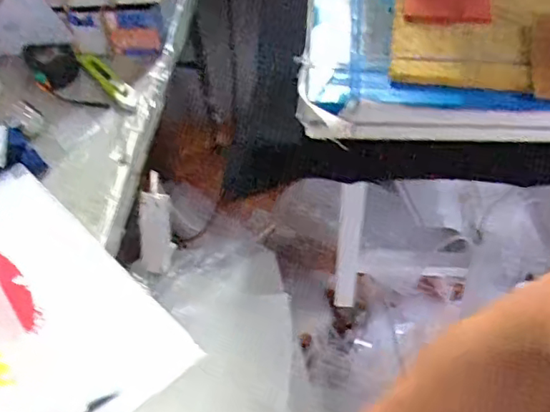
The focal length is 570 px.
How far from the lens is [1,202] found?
0.721m

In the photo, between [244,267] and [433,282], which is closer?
[244,267]

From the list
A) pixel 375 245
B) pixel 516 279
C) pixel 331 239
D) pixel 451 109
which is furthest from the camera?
pixel 331 239

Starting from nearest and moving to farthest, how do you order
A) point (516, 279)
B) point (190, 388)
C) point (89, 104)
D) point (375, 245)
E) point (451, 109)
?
point (451, 109) < point (190, 388) < point (89, 104) < point (516, 279) < point (375, 245)

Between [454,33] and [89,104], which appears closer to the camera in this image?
[454,33]

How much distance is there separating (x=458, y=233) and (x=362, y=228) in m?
0.232

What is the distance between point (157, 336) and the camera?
2.115 feet

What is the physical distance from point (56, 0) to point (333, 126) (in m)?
0.534

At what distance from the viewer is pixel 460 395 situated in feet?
1.320

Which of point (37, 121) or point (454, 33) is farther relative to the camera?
point (37, 121)

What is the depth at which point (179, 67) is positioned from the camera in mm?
1576

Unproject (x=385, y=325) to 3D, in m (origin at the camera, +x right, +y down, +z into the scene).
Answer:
(0.284, 0.305, 1.457)

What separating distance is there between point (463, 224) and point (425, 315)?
1.265 ft

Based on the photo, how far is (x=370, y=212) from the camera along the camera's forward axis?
131.0 cm

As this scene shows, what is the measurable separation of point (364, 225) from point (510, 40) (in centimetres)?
77.0

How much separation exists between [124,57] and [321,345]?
2.770 feet

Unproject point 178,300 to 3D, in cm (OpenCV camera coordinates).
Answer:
(-15.5, 15.1, 91.0)

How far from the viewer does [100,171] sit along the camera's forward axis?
793 millimetres

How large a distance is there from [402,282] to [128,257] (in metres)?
0.740

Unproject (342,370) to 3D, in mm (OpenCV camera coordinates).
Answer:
(166, 405, 1399)

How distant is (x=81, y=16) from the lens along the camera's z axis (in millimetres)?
890

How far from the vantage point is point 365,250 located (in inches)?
53.11

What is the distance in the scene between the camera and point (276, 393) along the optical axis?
0.761m
